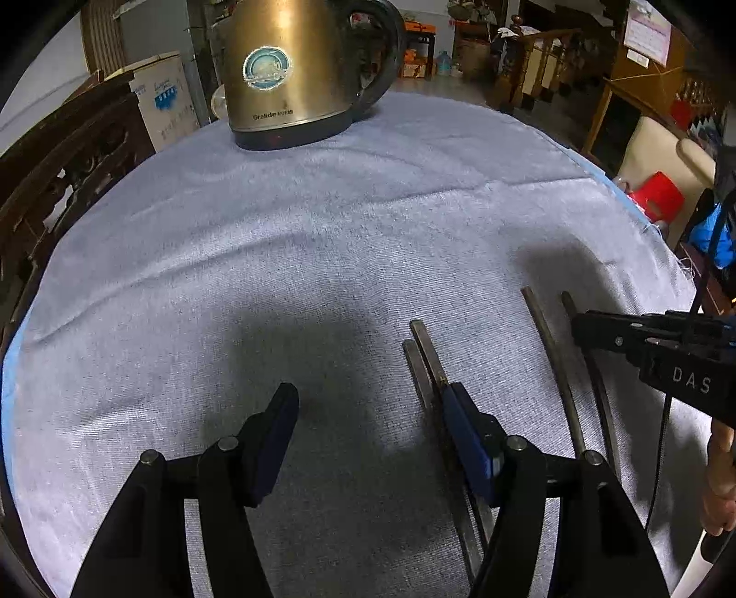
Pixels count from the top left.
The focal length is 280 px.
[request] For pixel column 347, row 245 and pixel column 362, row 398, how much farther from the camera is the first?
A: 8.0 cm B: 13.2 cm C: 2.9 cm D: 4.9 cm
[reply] D
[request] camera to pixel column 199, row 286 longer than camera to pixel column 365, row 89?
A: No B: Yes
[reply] A
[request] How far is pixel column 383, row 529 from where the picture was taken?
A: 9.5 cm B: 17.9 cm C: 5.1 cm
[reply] A
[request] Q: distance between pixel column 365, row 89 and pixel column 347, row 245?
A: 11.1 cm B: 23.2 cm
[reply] B
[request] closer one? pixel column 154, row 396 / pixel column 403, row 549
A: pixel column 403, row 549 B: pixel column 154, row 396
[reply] A
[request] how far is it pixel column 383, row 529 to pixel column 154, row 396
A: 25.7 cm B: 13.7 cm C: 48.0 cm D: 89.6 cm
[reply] B
